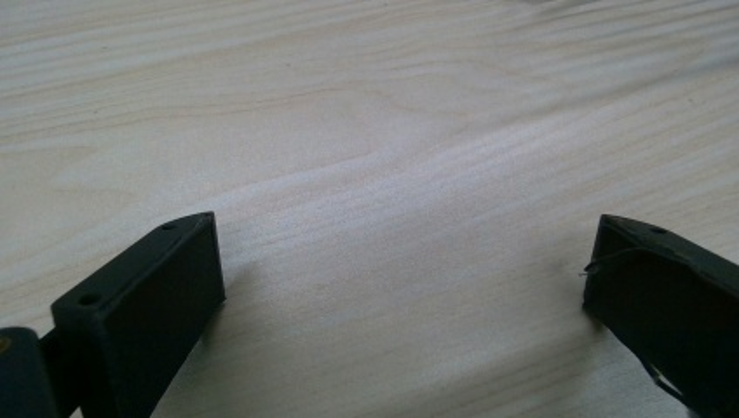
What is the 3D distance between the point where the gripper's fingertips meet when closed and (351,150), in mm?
31

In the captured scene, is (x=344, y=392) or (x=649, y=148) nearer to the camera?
(x=344, y=392)

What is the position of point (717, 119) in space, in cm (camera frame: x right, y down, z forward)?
(11.5, -3.0, 12.5)

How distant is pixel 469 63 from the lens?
0.446 ft

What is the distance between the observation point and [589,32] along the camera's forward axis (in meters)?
0.142

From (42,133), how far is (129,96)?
0.029 meters

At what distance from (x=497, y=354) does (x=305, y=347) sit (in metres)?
0.048

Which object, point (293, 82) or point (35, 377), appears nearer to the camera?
point (35, 377)

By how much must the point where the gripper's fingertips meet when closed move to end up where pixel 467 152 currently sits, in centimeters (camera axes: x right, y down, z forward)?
(2.2, -2.5, 0.6)

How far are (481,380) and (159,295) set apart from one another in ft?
0.244

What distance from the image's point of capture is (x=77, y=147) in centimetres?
12.2

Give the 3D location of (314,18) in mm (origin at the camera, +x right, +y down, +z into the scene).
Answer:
(-21, -75, 147)

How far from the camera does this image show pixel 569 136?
0.401 ft

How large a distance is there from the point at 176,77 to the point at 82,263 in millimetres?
70

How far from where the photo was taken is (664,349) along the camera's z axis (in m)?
0.069

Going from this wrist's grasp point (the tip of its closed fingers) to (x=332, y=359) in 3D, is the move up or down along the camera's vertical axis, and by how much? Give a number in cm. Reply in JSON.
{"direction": "down", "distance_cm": 3.0}

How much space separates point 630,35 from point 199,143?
0.161 metres

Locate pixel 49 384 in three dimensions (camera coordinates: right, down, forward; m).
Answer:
(-0.041, 0.022, 0.048)

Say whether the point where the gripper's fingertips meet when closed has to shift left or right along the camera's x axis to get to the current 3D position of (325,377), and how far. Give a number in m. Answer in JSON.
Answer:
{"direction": "left", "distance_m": 0.021}

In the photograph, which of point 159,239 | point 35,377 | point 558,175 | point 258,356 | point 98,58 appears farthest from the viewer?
point 98,58

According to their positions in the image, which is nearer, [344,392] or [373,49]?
[344,392]

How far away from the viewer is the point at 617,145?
0.120 metres

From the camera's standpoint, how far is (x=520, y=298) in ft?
0.330

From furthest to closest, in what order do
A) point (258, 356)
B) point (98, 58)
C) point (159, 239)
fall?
1. point (98, 58)
2. point (258, 356)
3. point (159, 239)

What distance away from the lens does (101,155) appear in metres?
0.120

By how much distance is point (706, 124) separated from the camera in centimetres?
12.4

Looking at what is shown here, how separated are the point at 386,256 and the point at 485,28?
99 mm
